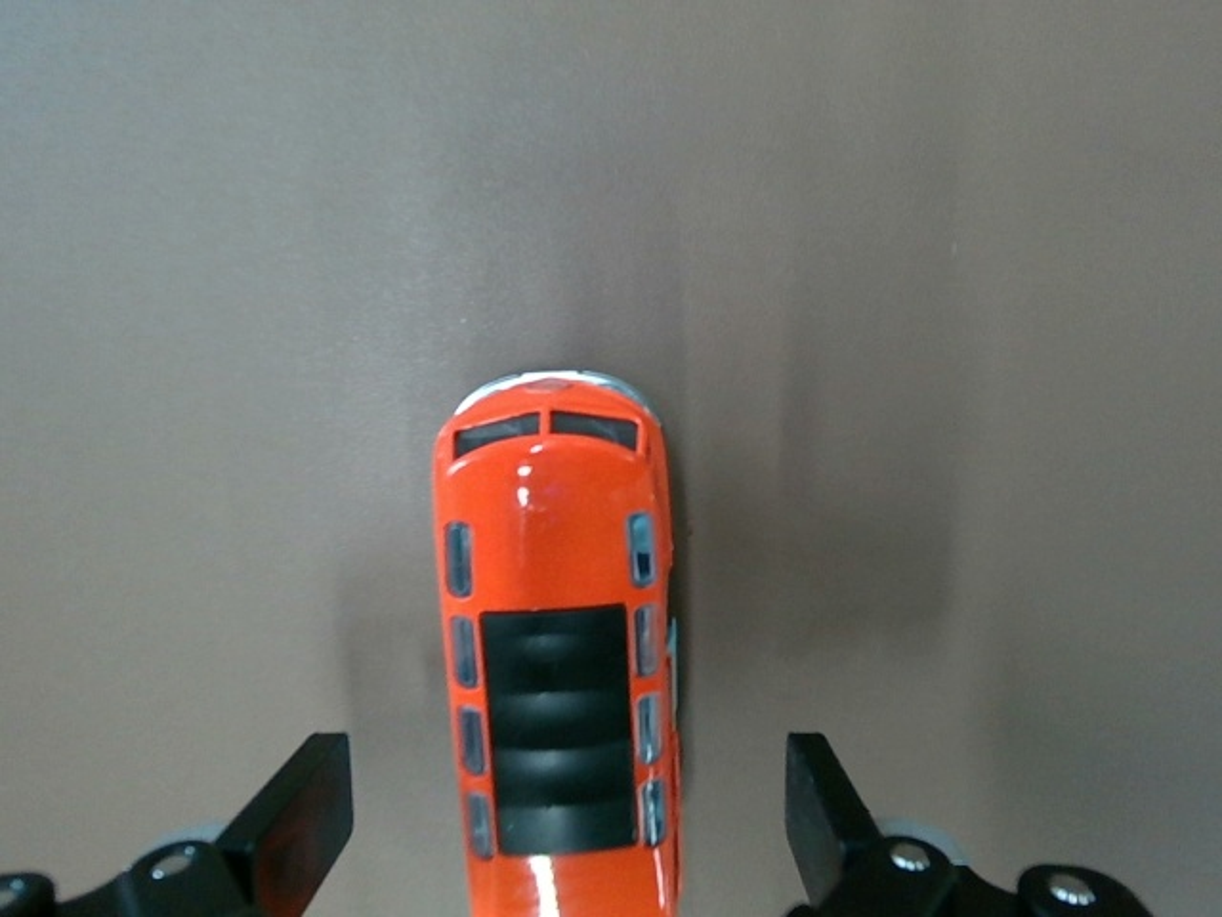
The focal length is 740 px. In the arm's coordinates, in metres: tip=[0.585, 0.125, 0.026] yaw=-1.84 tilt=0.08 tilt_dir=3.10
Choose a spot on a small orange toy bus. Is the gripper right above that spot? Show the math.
Small orange toy bus: at (554, 671)
Going straight down, the gripper lands at: (570, 746)
Offset right in the image ≈ -0.001 m
Offset up in the image ≈ 0.027 m
Image right, in the arm's axes = (cos(yaw), sin(yaw)) = (cos(-1.84), sin(-1.84)) = (-0.266, -0.964)
Image up, in the arm's axes = (-sin(yaw), cos(yaw)) = (0.964, -0.266)
Move = offset right * image right + offset up * image up = -0.001 * (-0.266, -0.964) + 0.027 * (0.964, -0.266) = (0.026, -0.006) m
Goal = tip + move = (0.585, 0.125) + (0.026, -0.006) = (0.611, 0.119) m
Length of the move = sqrt(0.026^2 + (-0.006)^2) = 0.027 m
Lined up (within 0.02 m)? 0.027 >= 0.02, so no
